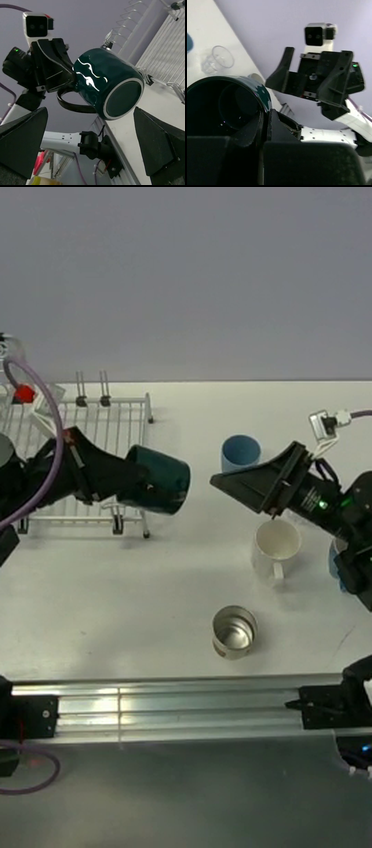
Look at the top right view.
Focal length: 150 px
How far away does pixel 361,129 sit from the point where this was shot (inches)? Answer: Looks like 18.3 in.
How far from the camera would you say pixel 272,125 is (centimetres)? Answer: Maybe 9.8 cm.
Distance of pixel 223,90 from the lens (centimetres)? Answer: 18.3 cm from the camera.
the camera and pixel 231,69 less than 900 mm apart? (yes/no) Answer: Yes
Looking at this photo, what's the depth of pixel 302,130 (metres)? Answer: Its depth is about 0.567 m.
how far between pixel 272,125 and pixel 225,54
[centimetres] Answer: 49.4 cm
